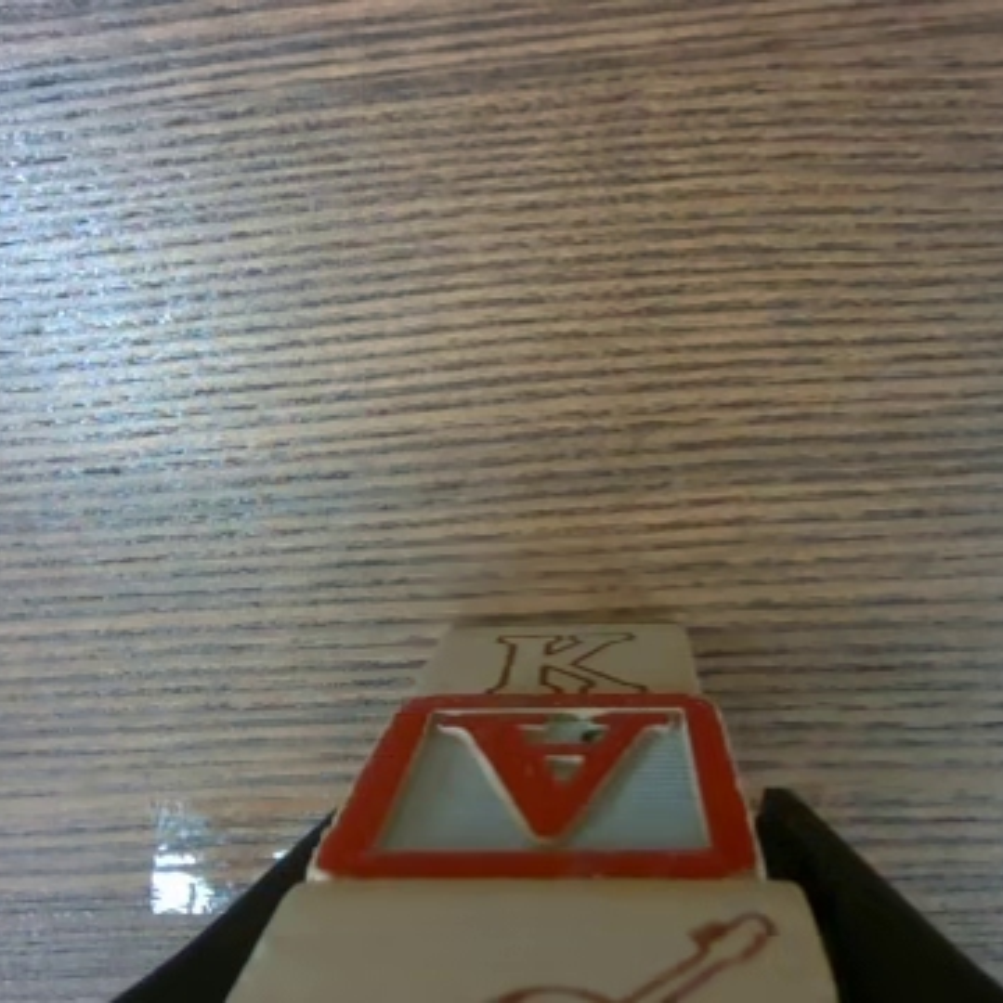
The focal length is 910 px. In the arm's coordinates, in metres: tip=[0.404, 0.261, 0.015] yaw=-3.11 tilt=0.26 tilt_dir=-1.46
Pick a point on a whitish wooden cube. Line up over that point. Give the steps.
Whitish wooden cube: pixel (374, 943)
Where the gripper would land: (582, 733)
Error right in the image ≈ -0.010 m
Error up in the image ≈ 0.016 m, ignoring height (the point only appears below the landing spot because of the viewpoint)
Image right, in the arm's axes = (cos(yaw), sin(yaw)) = (cos(-3.11), sin(-3.11)) = (-1.000, -0.032)
Image up, in the arm's axes = (-sin(yaw), cos(yaw)) = (0.032, -1.000)
Move = error right × image right + error up × image up = -0.010 × (-1.000, -0.032) + 0.016 × (0.032, -1.000) = (0.011, -0.016) m
Target = tip + move = (0.404, 0.261) + (0.011, -0.016) = (0.415, 0.245) m
Distance to move = √(0.011² + (-0.016)²) = 0.019 m
Lined up before moving (within 0.02 m)? 0.019 < 0.02, so yes
